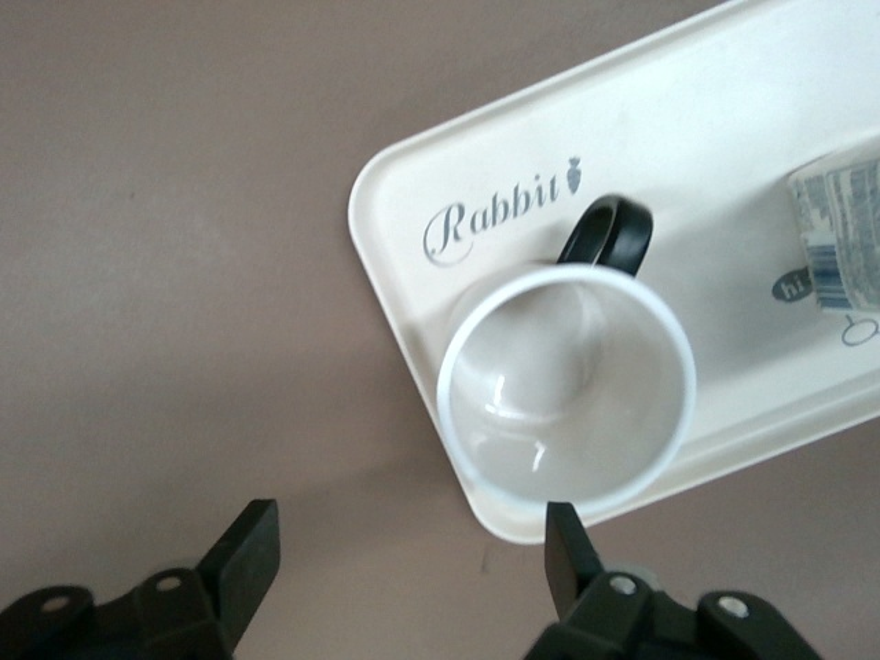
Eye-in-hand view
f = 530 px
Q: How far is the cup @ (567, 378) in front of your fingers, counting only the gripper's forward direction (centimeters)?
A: 11.8
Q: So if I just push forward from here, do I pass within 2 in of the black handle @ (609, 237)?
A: no
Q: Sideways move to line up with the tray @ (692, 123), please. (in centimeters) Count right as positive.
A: +13.0
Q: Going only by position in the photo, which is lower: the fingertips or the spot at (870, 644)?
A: the spot at (870, 644)
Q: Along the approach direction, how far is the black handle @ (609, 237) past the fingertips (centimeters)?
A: 4.2
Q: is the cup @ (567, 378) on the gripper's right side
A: yes
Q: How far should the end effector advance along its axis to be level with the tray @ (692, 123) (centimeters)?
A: 10.7
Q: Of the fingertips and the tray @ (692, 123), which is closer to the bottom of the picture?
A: the fingertips
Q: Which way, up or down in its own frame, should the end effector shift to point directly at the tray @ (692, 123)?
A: up
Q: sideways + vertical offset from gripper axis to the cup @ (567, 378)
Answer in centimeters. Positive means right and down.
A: [+7.4, -2.9]
